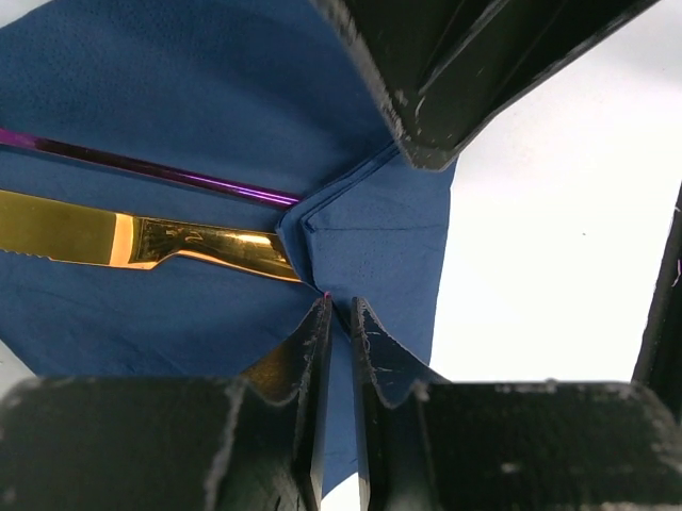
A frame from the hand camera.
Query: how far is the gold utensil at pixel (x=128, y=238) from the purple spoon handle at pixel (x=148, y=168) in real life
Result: 2.5 cm
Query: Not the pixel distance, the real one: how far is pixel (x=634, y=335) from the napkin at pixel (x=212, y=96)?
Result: 24.0 cm
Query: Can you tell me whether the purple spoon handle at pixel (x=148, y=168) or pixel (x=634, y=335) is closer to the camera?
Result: the purple spoon handle at pixel (x=148, y=168)
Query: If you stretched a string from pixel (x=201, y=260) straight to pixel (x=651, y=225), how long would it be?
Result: 22.6 cm
